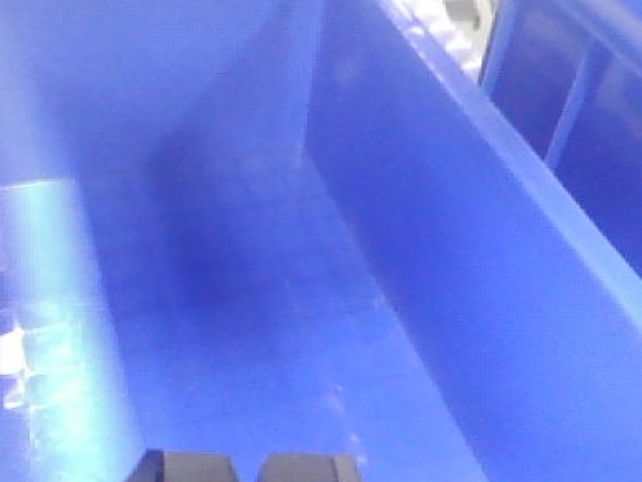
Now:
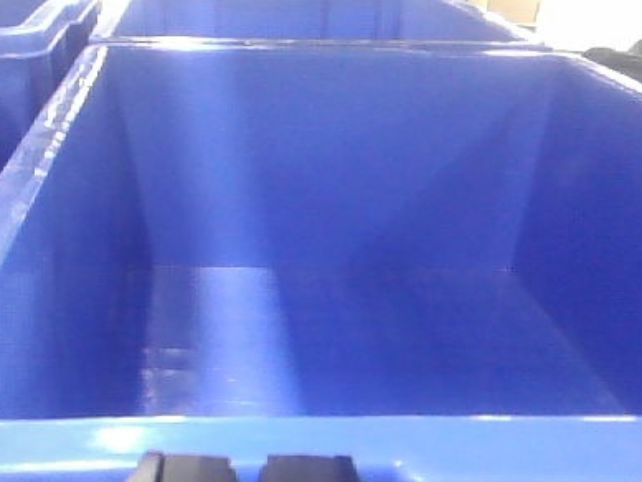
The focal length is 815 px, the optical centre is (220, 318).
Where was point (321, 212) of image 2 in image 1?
[113, 118]
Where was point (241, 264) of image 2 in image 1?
[43, 178]
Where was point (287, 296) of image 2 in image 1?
[93, 214]
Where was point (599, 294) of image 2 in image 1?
[374, 203]
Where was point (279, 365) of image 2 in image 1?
[93, 311]
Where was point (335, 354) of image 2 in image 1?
[145, 286]
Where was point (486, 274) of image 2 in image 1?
[281, 155]
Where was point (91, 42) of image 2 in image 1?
out of view
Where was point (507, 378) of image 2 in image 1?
[299, 291]
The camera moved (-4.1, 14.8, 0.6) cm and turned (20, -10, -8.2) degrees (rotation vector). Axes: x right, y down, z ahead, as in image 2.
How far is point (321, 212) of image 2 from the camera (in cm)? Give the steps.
Same point in image 1: (113, 118)
Lens distortion: small
Without the rotation = (113, 118) rotated by (-20, 10, 8.2) degrees = (266, 404)
Disparity in y = 404 − 212 = 192 px
Pixels from centre = 404 − 318 = 86 px
Depth = (focal length × move down − pixels from centre × move ahead) / disparity = (815 × 14.8 − 86 × 0.6) / 192 = (12062 − 51.6) / 192 = 12010.4 / 192 = 62.6 cm
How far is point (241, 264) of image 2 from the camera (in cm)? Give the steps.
Same point in image 1: (43, 178)
Lens distortion: small
Without the rotation = (43, 178) rotated by (-20, 10, 8.2) degrees = (190, 452)
Disparity in y = 452 − 264 = 188 px
Pixels from centre = 452 − 318 = 134 px
Depth = (focal length × move down − pixels from centre × move ahead) / disparity = (815 × 14.8 − 134 × 0.6) / 188 = (12062 − 80.4) / 188 = 11981.6 / 188 = 63.7 cm
